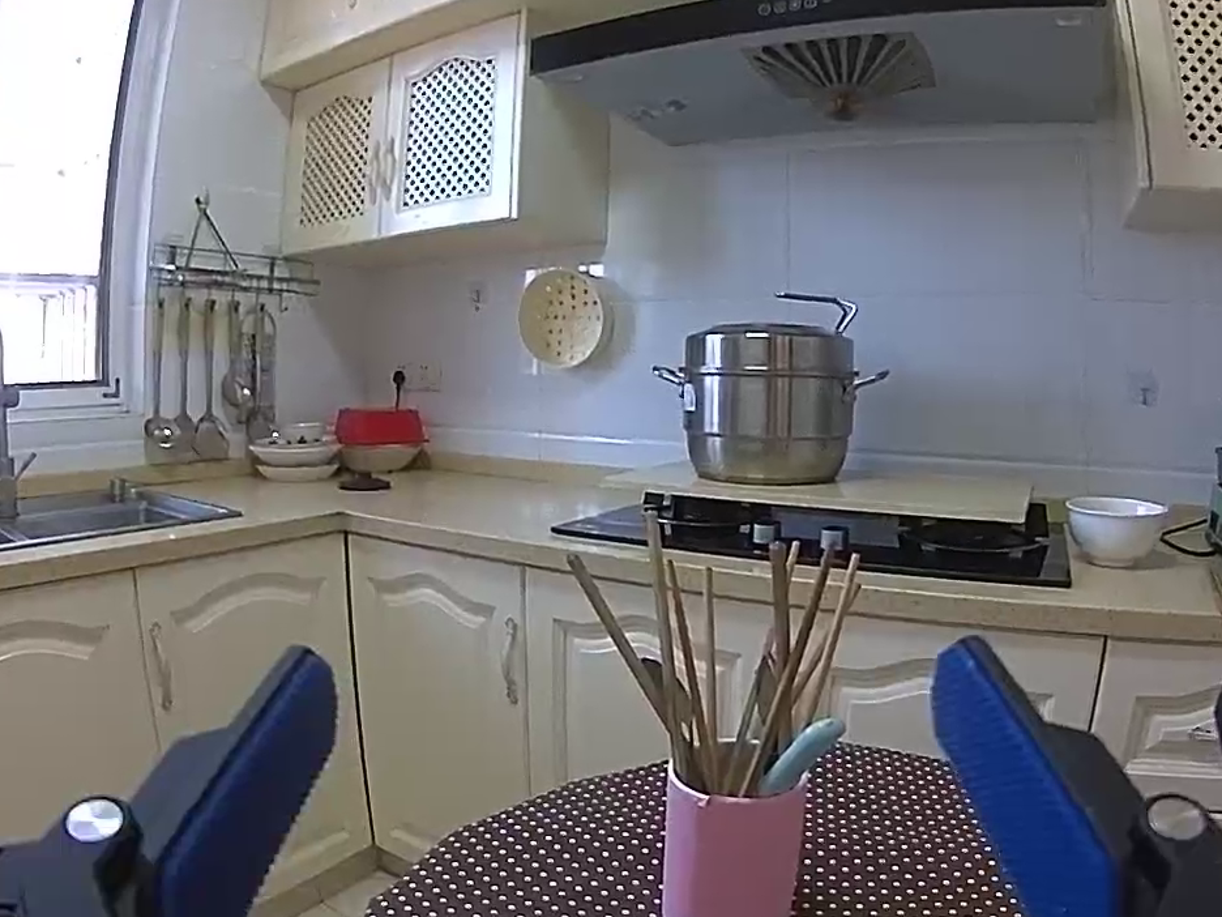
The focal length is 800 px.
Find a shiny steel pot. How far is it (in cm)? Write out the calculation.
Pixel: (765, 392)
Endpoints: (686, 439), (854, 365)
Span in pixels = sqrt((854 - 686)^2 + (439 - 365)^2) = 184 px
Real span: about 28.6 cm
Depth = focal length * real span / span in pixels = 800 * 28.6 / 184 = 124.3 cm
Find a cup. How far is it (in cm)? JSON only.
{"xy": [729, 870], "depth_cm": 38.9}
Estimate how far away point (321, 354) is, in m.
1.917
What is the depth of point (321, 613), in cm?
129.9
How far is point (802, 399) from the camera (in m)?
1.185
